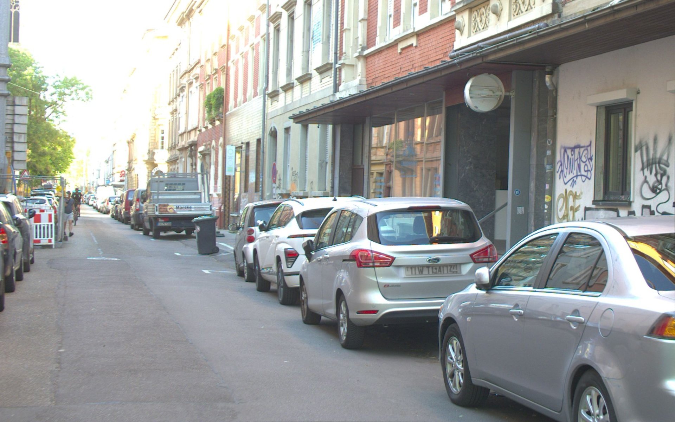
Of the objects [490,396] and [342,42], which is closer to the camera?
[490,396]

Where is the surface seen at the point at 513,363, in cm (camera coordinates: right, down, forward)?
(123, 108, 834)

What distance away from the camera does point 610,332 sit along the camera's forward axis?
259 inches

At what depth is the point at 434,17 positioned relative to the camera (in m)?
24.2

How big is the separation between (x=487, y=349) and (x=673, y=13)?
514 centimetres

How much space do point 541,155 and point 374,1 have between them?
12.1 m

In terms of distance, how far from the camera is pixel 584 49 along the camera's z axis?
49.8 ft

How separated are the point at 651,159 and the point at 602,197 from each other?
146 centimetres

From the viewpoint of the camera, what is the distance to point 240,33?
55.3 m

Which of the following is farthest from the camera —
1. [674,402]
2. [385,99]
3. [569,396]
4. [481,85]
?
[385,99]

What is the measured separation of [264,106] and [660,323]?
135 ft

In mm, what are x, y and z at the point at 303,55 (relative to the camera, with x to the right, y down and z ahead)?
(-1065, -4976, 39812)

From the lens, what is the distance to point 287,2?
4208cm

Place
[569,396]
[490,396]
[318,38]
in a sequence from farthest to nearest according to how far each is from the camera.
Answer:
[318,38] → [490,396] → [569,396]

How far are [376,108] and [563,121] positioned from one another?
8.70 m

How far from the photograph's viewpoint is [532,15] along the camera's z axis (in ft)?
61.1

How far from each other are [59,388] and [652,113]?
8297mm

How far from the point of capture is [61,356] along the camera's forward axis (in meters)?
11.5

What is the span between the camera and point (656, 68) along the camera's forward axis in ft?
48.0

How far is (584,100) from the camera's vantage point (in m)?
16.7

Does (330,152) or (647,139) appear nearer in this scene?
(647,139)

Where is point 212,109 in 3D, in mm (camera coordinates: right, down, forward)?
(-6817, -5355, 66688)

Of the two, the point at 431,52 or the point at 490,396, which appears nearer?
the point at 490,396
